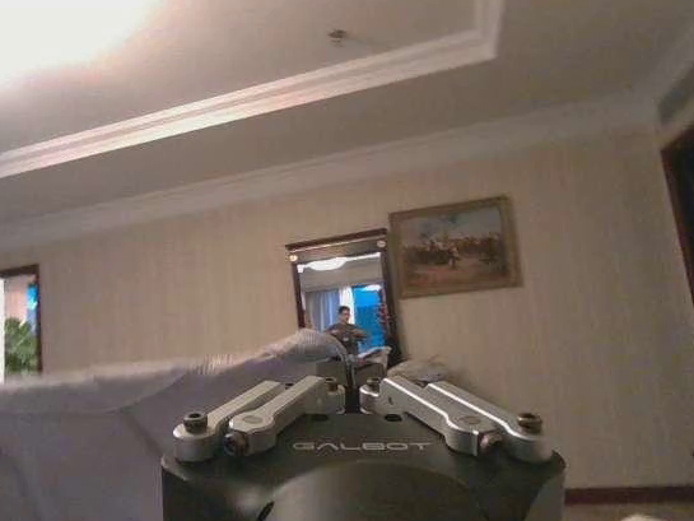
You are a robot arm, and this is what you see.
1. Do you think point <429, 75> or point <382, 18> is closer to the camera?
point <382, 18>
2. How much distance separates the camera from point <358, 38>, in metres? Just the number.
2.47
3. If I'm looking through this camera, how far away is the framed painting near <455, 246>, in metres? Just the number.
3.53
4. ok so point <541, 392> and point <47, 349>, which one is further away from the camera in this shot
point <47, 349>
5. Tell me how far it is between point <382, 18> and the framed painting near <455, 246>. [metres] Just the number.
1.69
